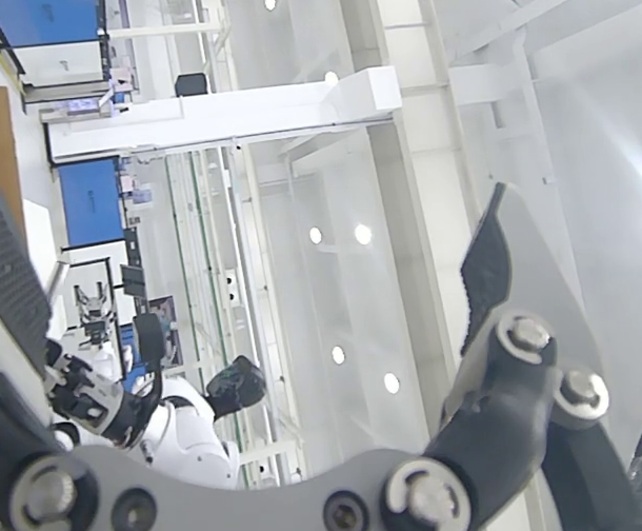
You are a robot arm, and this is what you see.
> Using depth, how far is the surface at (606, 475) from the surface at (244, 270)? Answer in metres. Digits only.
7.63
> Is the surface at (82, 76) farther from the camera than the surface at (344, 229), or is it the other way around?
surface at (344, 229)
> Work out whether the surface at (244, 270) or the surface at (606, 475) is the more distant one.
surface at (244, 270)
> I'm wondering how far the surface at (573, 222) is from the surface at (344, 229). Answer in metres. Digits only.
2.64
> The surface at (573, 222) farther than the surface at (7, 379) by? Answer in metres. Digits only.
4.76
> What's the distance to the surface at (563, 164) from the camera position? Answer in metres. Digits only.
4.71
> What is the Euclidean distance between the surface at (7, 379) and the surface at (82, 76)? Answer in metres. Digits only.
5.84
